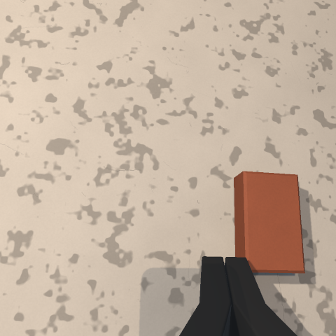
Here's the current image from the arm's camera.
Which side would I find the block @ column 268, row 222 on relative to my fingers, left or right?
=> right
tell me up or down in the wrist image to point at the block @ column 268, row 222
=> up
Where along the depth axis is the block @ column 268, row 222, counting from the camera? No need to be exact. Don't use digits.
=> fifteen centimetres
